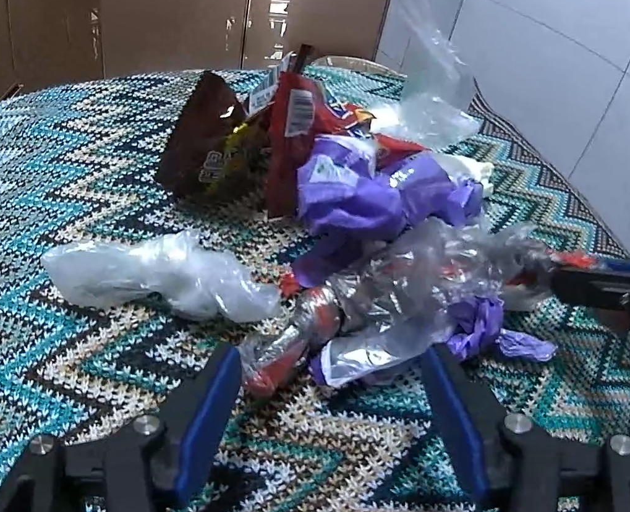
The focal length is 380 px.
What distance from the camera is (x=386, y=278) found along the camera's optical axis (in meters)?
0.157

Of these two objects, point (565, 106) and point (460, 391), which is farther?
point (565, 106)

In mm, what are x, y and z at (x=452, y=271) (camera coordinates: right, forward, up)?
(61, 161, -7)

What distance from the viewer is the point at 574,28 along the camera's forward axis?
582 mm

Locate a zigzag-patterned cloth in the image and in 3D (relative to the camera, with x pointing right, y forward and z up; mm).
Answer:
(29, 391), at (-126, 125, -59)

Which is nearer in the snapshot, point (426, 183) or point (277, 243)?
point (426, 183)

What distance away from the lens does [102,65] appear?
3.063 ft

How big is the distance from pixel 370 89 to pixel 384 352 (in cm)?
32.8

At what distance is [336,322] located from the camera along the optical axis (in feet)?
0.516

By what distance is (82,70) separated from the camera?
32.31 inches

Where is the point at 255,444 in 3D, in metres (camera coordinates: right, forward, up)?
(-0.024, 0.135, -0.074)

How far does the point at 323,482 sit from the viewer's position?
0.419 ft

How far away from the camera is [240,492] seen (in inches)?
4.74

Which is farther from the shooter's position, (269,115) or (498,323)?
(269,115)

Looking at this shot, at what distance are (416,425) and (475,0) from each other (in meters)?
1.160

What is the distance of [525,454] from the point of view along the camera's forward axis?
6.1 cm

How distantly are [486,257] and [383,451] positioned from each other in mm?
98

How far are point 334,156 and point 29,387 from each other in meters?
0.177
